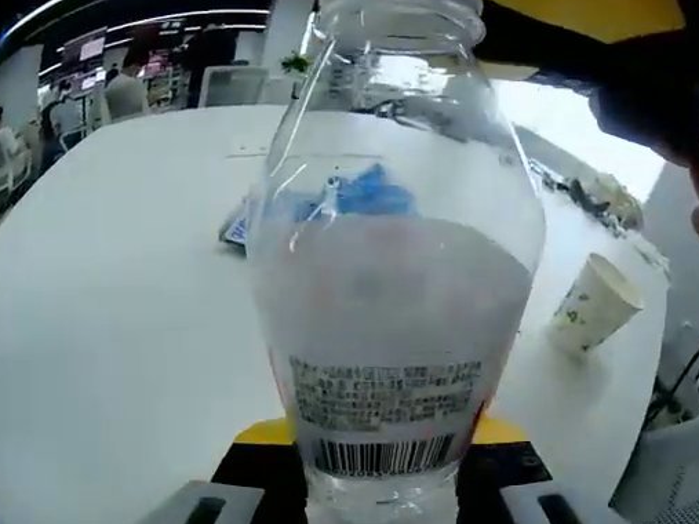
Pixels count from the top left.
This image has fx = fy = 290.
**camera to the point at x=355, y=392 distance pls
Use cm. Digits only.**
5.5

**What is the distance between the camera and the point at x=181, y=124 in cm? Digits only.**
58.6

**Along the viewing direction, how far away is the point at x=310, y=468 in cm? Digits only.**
7.5

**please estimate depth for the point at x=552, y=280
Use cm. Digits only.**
30.2

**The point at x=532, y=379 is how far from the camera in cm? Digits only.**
17.4

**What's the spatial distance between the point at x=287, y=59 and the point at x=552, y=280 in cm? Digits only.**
383.0

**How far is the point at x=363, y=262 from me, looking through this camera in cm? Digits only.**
4.9

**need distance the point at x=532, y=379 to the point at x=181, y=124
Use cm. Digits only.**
82.3

